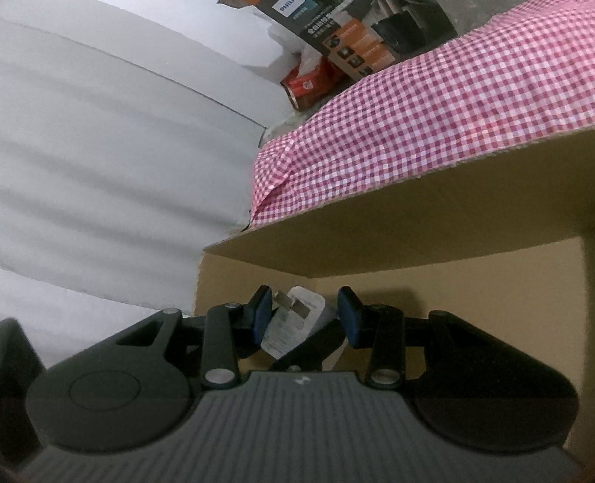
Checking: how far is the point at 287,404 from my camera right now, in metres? 0.050 metres
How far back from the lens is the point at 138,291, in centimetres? 96.9 centimetres
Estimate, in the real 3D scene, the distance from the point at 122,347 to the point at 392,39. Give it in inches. 40.5 inches
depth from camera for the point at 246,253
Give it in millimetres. 186 millimetres
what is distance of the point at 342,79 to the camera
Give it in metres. 1.009 metres
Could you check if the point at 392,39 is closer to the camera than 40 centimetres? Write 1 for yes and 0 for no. 0
